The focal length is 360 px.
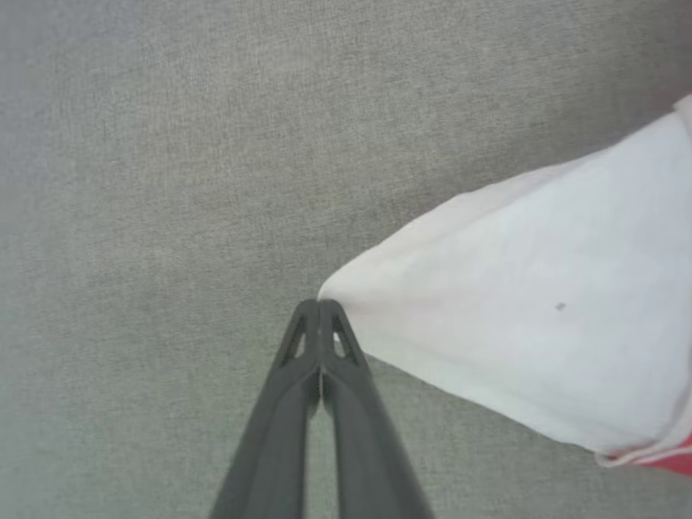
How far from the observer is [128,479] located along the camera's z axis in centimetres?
16.6

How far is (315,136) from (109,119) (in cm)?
11.0

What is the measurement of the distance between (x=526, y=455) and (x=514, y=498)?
19mm

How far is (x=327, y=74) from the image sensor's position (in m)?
0.164

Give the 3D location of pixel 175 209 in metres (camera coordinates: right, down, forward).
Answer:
(-0.083, -0.024, 0.170)

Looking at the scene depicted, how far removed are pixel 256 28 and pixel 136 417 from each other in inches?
7.80

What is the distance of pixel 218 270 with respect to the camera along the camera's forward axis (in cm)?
16.7

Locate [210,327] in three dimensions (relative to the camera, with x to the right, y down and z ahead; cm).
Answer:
(-6.3, 3.2, 16.5)

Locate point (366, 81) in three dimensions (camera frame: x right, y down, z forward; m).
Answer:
(0.009, -0.082, 0.163)

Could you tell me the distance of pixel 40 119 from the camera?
0.182 m

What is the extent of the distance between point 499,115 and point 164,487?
230mm

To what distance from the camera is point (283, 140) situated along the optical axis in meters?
0.166

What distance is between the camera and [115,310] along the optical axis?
6.75 inches

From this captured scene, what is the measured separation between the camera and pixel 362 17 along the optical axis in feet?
0.536

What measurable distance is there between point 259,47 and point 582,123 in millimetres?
151

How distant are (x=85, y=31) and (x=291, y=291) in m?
0.183

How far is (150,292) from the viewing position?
0.170 meters

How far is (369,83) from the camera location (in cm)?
16.2
